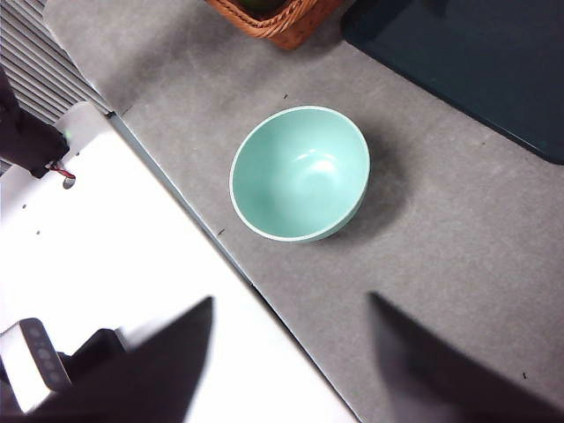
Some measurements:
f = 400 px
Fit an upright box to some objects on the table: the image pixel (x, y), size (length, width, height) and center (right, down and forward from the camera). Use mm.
mint green bowl: [302, 173]; [116, 114, 56]; [20, -26, 348] mm

